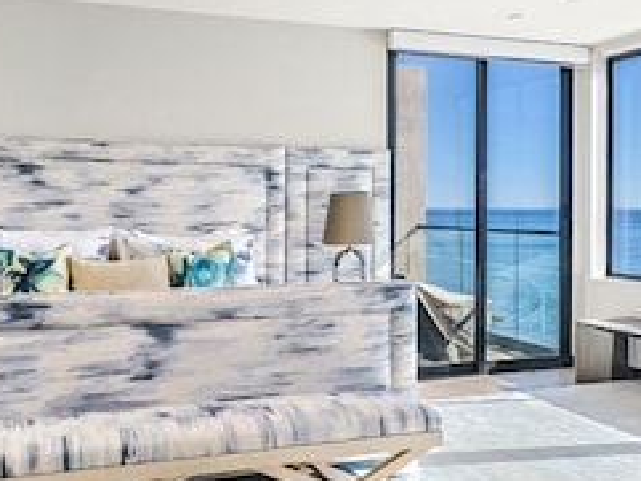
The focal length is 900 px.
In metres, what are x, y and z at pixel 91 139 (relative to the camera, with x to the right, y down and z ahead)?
(-1.35, -0.62, 5.67)

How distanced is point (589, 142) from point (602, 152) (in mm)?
133

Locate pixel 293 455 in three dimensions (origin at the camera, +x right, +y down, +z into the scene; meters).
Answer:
(-0.07, 0.71, 3.03)

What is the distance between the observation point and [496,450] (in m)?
4.35

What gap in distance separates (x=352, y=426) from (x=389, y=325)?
2.31 feet

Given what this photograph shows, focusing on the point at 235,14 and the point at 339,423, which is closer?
the point at 339,423

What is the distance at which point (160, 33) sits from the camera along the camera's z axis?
19.0ft

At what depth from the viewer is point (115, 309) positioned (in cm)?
330

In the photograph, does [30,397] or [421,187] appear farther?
[421,187]

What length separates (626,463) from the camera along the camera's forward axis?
405 centimetres

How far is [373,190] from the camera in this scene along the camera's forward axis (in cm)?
614

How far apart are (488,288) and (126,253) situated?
2871mm

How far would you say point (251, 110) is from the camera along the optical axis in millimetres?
5977

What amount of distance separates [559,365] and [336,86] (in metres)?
2.77

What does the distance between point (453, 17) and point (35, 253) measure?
9.61 feet

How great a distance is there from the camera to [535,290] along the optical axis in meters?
6.88

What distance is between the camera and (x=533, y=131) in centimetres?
680

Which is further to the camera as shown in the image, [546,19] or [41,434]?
[546,19]

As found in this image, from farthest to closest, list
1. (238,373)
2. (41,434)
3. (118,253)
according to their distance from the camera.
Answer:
1. (118,253)
2. (238,373)
3. (41,434)

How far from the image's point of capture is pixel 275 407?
317 cm

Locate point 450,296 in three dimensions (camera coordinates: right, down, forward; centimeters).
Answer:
(99, 42, 662)

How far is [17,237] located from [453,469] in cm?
266

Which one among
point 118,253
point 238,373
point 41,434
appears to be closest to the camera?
point 41,434
